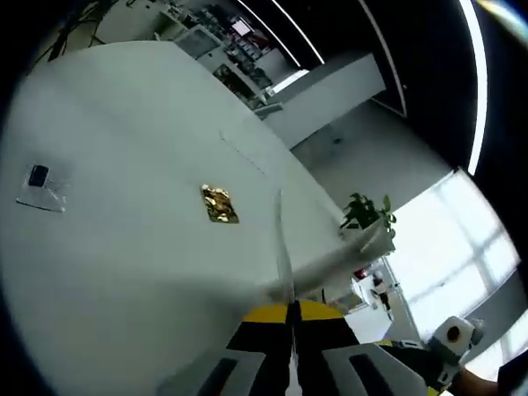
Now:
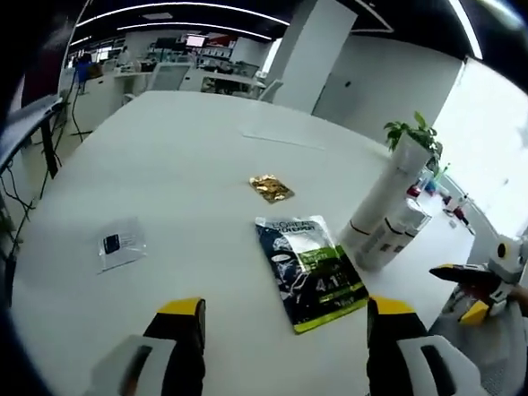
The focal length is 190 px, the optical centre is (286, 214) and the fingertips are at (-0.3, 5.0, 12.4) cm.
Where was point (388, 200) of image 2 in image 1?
[332, 273]
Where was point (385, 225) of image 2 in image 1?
[320, 296]
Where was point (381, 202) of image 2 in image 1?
[323, 273]
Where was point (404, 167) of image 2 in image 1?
[364, 250]
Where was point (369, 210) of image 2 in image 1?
[311, 276]
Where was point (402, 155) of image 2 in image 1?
[367, 239]
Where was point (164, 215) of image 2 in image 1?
[100, 176]
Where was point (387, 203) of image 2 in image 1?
[329, 276]
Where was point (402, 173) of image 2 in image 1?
[358, 254]
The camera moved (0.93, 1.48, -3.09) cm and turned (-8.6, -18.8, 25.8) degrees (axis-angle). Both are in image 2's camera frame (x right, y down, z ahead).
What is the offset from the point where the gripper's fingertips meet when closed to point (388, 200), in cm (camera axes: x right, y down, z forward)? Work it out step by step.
In image 1: (332, 273)
Lens distortion: too large to triangulate
Depth ≈ 23.4 cm
Right of the camera ≈ 14.0 cm
Down from the camera ≈ -1.9 cm
From the fingertips = (right, down, depth) − fingertips = (14.0, -1.9, 23.4) − (-0.3, 5.0, 12.4) = (14.3, -6.9, 11.0) cm
Is that point where the fingertips would close? no
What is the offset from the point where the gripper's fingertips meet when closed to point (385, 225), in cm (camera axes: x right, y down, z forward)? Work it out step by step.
In image 1: (320, 296)
Lens distortion: too large to triangulate
Depth ≈ 22.4 cm
Right of the camera ≈ 13.0 cm
Down from the camera ≈ 1.5 cm
From the fingertips = (right, down, depth) − fingertips = (13.0, 1.5, 22.4) − (-0.3, 5.0, 12.4) = (13.3, -3.5, 10.0) cm
Is that point where the fingertips would close? no
